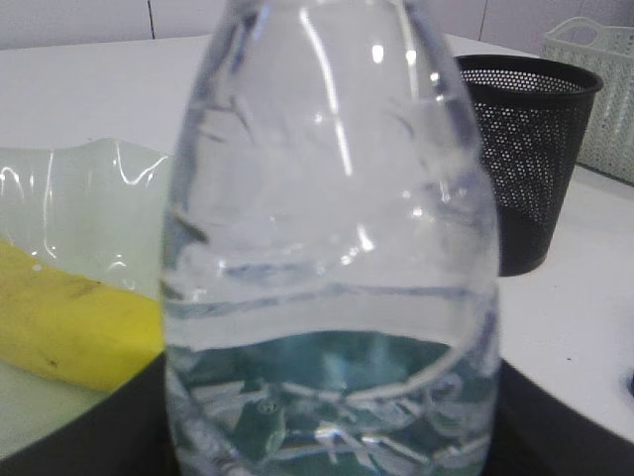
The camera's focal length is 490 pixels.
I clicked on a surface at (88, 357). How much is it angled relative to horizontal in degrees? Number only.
72

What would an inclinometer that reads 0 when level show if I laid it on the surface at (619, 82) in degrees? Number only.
83

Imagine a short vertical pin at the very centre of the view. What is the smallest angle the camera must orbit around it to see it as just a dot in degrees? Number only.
57

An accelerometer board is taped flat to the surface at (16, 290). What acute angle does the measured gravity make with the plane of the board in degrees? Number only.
81

